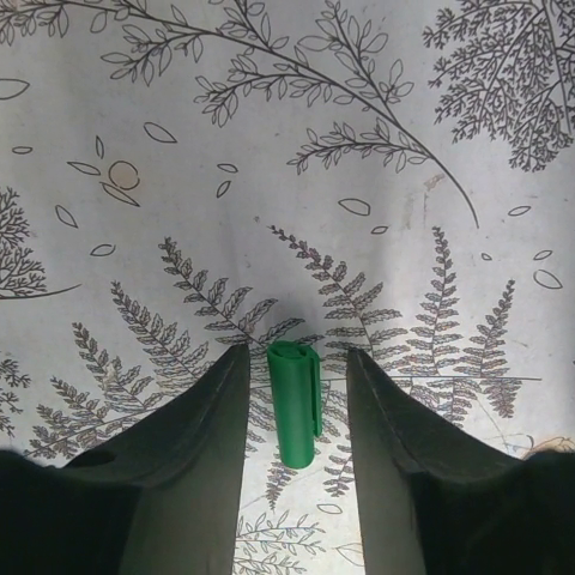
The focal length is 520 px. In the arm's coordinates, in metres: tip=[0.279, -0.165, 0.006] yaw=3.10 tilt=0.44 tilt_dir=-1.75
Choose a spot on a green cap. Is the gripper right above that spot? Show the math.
Green cap: pixel (292, 359)
Where the gripper would land: (300, 357)
Offset right in the image ≈ -0.002 m
Offset up in the image ≈ 0.004 m
Image right, in the arm's axes = (cos(yaw), sin(yaw)) = (cos(3.10), sin(3.10)) = (-0.999, 0.042)
Image up, in the arm's axes = (-sin(yaw), cos(yaw)) = (-0.042, -0.999)
Move = offset right × image right + offset up × image up = -0.002 × (-0.999, 0.042) + 0.004 × (-0.042, -0.999) = (0.002, -0.004) m
Target = tip + move = (0.279, -0.165) + (0.002, -0.004) = (0.281, -0.169) m
Distance to move = √(0.002² + (-0.004)²) = 0.004 m
Lined up (within 0.02 m)? 0.004 < 0.02, so yes
